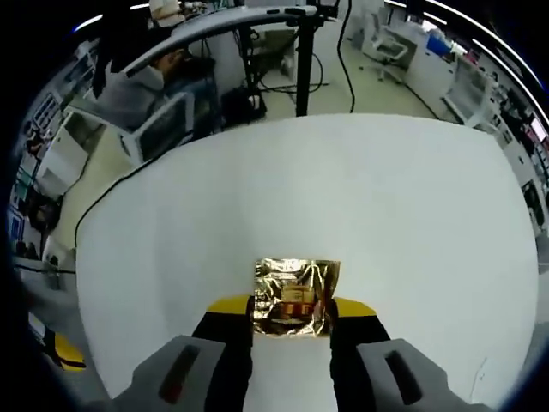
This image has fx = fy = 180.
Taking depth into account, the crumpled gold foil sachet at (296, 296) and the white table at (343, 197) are 94 millimeters apart.
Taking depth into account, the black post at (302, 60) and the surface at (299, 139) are 316 millimeters apart.
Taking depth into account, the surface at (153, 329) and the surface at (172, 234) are 98 millimeters apart.
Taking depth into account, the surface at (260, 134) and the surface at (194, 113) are 679 millimeters apart.
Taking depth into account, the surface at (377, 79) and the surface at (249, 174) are 2386 millimeters apart.
